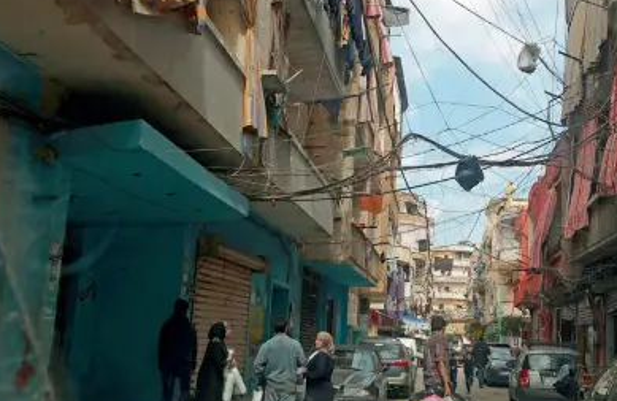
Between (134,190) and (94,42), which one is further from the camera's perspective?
(134,190)

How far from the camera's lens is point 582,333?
29557 mm

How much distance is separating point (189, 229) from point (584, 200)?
11228mm

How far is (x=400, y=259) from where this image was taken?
5409 cm

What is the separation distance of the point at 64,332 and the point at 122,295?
3.55ft

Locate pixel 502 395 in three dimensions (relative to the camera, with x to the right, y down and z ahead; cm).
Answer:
(598, 604, 2373)

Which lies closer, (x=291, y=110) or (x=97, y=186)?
(x=97, y=186)

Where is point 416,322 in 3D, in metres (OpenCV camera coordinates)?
(9.21, 10.44, 65.70)

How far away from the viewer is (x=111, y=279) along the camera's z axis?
39.8ft

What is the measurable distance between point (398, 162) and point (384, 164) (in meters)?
0.83

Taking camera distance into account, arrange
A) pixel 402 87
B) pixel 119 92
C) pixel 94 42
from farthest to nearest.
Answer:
pixel 402 87, pixel 119 92, pixel 94 42

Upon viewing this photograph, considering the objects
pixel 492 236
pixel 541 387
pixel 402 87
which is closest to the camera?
pixel 541 387

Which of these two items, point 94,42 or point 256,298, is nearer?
point 94,42

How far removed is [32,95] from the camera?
7.57 meters

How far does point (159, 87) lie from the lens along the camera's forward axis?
781cm

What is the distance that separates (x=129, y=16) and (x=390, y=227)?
2896cm

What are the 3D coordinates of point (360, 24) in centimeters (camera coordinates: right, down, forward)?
(125, -420, 1862)

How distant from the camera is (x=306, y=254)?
66.9ft

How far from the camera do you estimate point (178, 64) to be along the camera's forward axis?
7955mm

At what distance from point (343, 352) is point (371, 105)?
1060cm

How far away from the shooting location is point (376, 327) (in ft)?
159

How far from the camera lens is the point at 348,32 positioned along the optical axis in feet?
57.7

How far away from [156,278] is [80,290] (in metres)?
1.15
